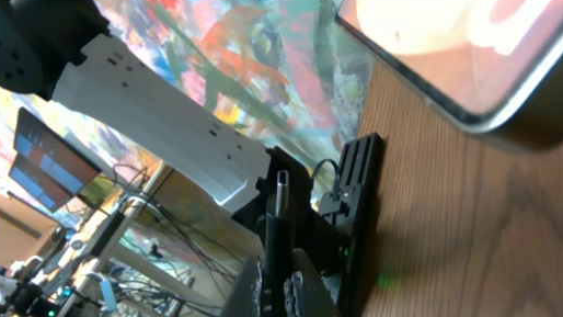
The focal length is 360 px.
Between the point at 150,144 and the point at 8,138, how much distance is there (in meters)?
2.608

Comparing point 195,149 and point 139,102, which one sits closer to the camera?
point 139,102

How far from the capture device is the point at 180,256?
8.545ft

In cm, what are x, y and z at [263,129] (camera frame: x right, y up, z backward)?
(-6.4, 9.9, -123.6)

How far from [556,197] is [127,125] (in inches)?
14.71

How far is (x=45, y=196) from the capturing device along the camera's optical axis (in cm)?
223.7

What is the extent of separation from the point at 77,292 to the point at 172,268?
64.14 inches

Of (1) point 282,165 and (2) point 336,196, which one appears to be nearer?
(1) point 282,165

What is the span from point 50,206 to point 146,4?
1.978m

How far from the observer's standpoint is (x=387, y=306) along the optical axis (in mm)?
364

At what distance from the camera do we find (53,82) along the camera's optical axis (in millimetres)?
265

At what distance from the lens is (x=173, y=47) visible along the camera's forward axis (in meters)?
1.078

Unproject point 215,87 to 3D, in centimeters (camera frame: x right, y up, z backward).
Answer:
(-21.8, 23.3, -115.2)

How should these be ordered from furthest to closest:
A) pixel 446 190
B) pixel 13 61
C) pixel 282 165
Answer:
pixel 446 190
pixel 282 165
pixel 13 61

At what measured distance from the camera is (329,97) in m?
1.022

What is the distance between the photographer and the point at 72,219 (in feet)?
9.555

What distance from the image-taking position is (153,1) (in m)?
0.964

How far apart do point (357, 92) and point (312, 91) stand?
0.423 feet

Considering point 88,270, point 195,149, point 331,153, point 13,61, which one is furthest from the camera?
point 88,270

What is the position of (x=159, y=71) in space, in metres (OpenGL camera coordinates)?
(-0.416, 0.294, -1.185)

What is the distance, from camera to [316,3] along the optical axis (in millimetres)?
821

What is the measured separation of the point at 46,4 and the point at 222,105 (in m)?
0.953
